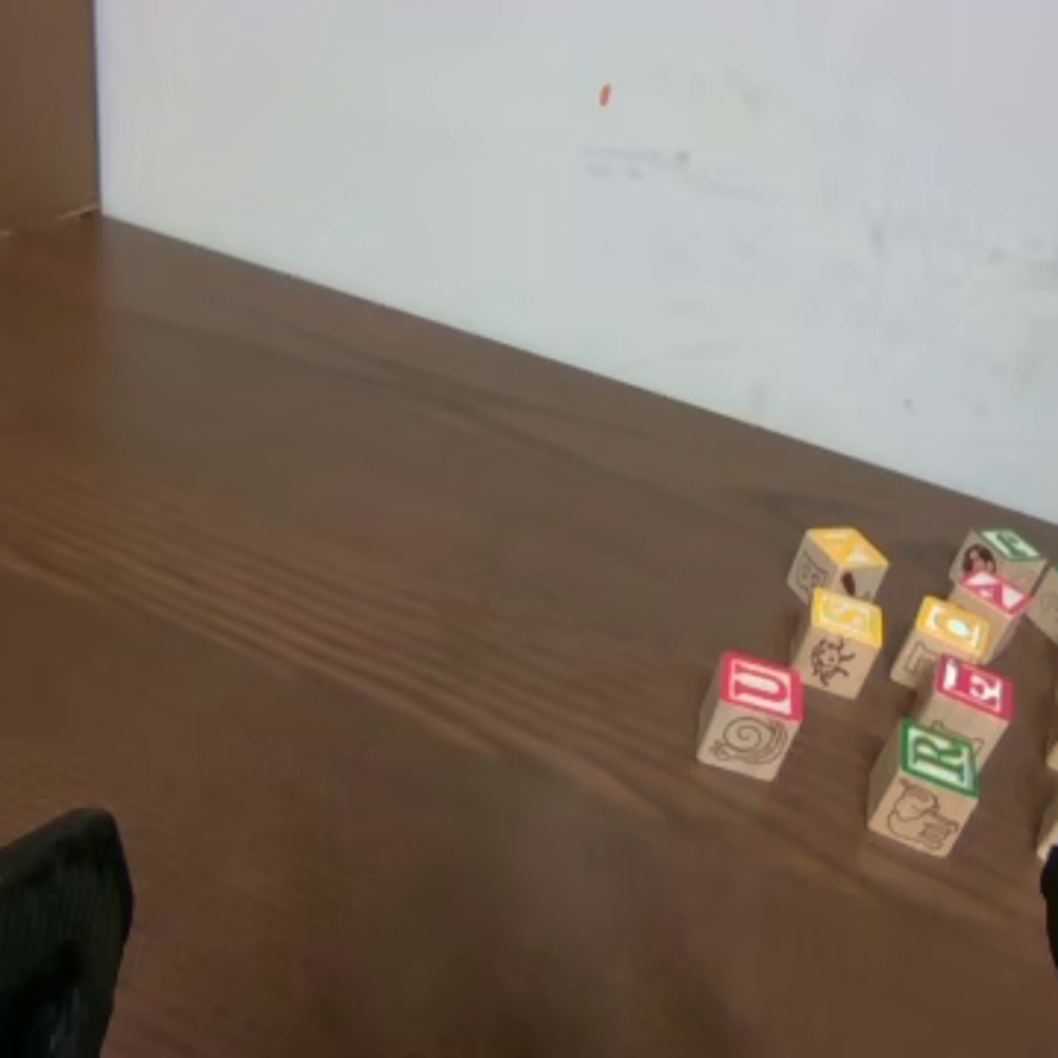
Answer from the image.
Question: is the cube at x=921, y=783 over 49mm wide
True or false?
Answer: False

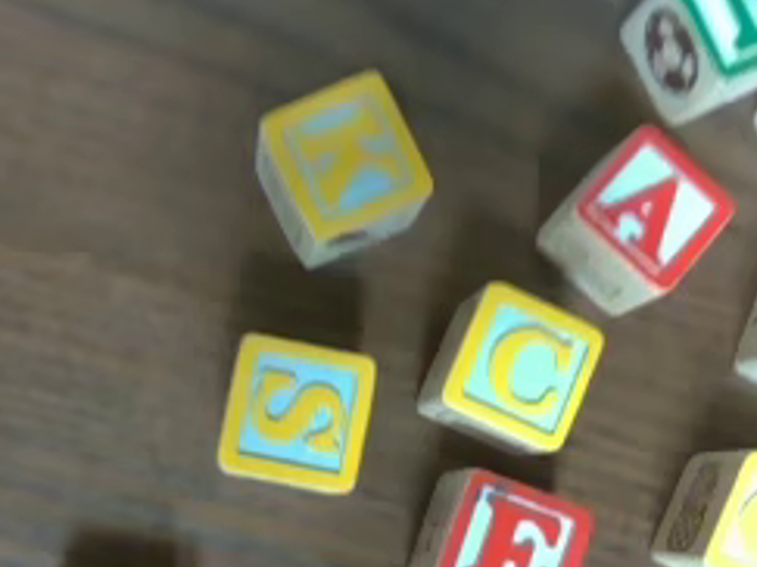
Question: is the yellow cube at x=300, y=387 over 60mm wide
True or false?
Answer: False

